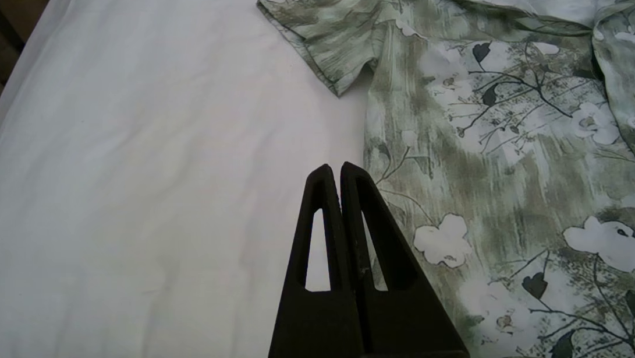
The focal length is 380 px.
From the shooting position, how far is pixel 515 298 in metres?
0.273

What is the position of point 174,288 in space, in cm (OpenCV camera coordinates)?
(-11.2, 8.6, 28.8)

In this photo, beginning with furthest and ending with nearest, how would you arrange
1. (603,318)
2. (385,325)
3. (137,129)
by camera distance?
(137,129), (603,318), (385,325)

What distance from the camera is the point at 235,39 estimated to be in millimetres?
420

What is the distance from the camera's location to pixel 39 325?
0.911 feet

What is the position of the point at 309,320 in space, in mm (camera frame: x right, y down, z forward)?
(-2, 29, 77)

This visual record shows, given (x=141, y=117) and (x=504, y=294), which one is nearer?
(x=504, y=294)

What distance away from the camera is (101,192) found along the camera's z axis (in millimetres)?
328

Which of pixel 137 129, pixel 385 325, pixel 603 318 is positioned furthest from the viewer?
pixel 137 129

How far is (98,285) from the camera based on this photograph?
0.290 meters

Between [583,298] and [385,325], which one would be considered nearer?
[385,325]

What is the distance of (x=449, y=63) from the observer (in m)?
0.365

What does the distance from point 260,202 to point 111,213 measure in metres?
0.130

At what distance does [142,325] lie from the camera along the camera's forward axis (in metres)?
0.277

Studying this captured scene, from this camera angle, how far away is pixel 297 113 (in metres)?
0.365

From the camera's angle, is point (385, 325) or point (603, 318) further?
point (603, 318)

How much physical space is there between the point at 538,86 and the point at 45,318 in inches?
18.37

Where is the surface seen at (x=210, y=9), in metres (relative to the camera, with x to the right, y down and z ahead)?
(-0.125, -0.197, 0.444)

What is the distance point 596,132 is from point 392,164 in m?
0.190

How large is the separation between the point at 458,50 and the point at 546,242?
188 millimetres

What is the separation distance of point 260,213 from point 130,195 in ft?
0.389

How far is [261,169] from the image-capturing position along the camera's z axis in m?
0.335

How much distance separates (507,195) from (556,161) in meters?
0.057
